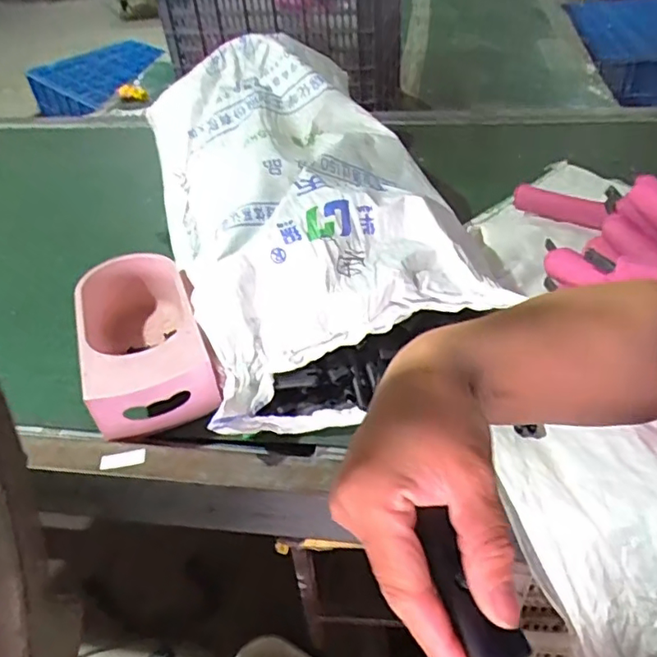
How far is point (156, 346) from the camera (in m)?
0.750
